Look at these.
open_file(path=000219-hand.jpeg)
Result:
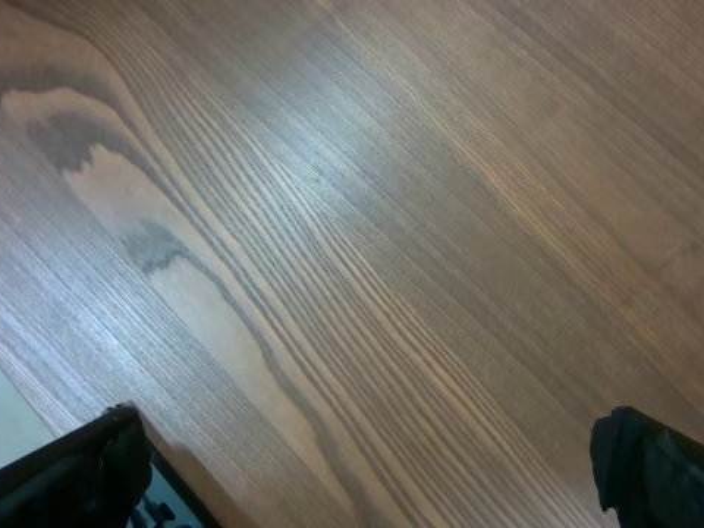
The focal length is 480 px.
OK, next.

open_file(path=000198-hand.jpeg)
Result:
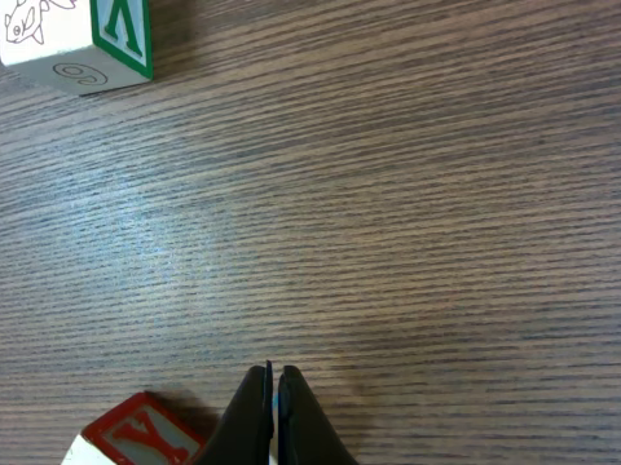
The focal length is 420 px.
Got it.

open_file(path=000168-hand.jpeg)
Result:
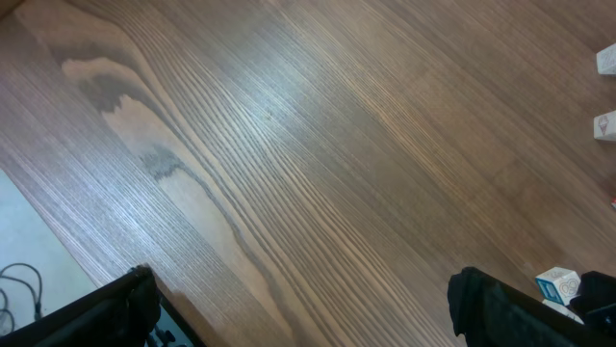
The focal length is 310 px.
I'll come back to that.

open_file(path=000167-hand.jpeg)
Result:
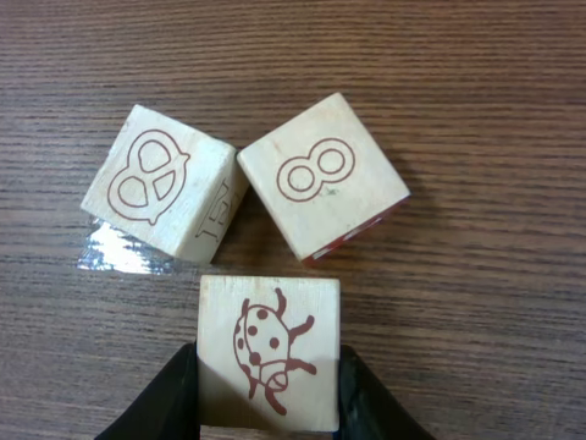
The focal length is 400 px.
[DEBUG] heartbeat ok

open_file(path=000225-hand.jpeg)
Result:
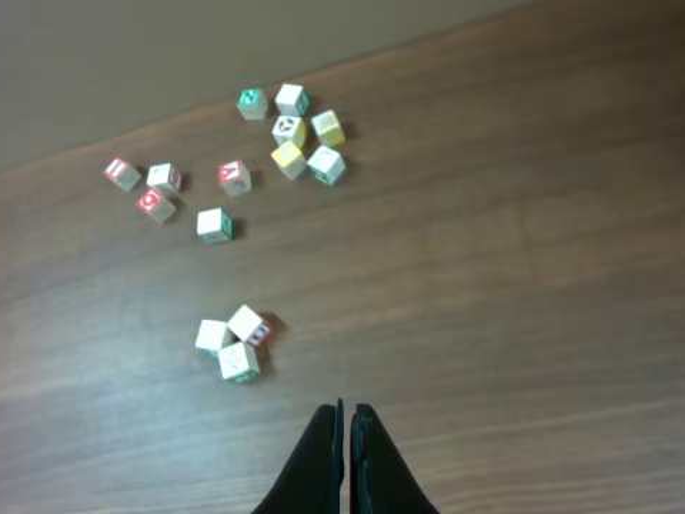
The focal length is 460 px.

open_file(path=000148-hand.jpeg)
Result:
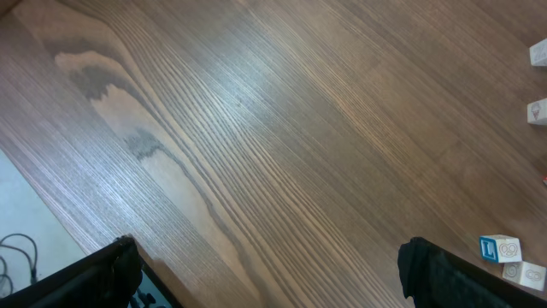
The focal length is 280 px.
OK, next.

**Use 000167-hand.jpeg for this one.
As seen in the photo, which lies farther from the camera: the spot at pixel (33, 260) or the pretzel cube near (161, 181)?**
The spot at pixel (33, 260).

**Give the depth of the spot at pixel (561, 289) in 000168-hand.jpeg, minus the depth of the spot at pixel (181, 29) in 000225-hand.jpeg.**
-8.7 inches.

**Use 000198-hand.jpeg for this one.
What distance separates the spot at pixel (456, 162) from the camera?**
~4.6 inches.

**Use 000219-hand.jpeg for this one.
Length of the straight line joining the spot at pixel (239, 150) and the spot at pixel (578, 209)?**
~11.9 inches.

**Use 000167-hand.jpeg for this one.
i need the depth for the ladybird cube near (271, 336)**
~3.3 inches.

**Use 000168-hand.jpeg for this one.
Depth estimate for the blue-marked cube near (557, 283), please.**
~14.0 inches.

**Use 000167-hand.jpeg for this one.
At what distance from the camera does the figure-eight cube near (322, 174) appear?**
~3.7 inches.

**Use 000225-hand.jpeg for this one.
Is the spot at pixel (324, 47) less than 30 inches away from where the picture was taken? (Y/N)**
Y.

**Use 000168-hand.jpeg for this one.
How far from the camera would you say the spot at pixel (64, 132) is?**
~16.5 inches.

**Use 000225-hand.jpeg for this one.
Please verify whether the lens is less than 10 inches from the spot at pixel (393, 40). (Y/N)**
N.

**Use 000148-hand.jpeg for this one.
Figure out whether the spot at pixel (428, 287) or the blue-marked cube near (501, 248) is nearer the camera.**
The spot at pixel (428, 287).

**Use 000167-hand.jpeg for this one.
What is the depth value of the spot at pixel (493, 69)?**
~4.9 inches.

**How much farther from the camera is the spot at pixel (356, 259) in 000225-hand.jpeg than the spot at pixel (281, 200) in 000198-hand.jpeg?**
15.5 inches.

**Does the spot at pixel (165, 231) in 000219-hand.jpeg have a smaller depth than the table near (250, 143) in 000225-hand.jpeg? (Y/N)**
Y.

